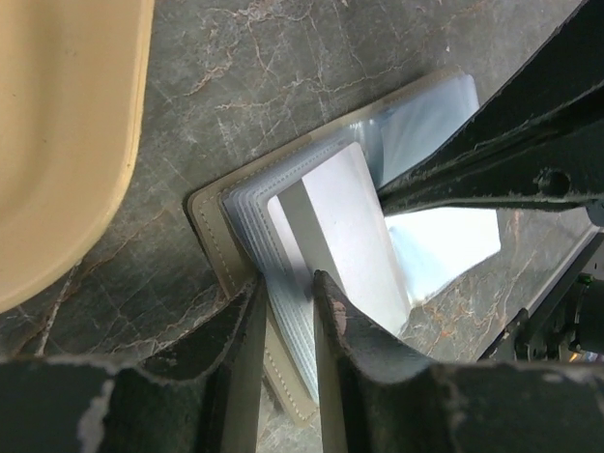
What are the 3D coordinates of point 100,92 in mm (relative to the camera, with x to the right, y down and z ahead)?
(-42, -28, 86)

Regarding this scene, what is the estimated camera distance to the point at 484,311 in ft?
0.90

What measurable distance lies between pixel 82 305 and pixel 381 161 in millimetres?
126

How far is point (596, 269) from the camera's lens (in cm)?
39.7

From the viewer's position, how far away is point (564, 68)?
0.10m

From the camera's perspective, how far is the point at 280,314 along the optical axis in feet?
0.50

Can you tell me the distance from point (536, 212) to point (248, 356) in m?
0.29

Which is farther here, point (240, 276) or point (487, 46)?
point (487, 46)

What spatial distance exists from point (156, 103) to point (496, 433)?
0.405 feet

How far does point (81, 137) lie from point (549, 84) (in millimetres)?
123

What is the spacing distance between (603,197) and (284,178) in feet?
0.30

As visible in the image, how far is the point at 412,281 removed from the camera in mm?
193

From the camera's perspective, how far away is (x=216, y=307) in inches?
5.71

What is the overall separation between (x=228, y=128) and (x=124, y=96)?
0.209 ft

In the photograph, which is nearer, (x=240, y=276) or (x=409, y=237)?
(x=240, y=276)

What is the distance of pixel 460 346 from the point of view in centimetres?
25.8

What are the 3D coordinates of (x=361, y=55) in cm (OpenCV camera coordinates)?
(2.6, -7.4, 18.2)

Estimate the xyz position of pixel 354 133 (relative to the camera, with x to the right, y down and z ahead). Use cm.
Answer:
(2.1, -3.8, 17.1)

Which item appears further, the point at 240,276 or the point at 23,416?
the point at 240,276

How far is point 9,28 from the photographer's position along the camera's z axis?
0.10 m

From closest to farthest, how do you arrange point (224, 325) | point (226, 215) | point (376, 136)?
point (224, 325) < point (226, 215) < point (376, 136)

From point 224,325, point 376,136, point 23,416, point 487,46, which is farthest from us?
point 487,46

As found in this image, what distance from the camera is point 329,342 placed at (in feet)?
0.30
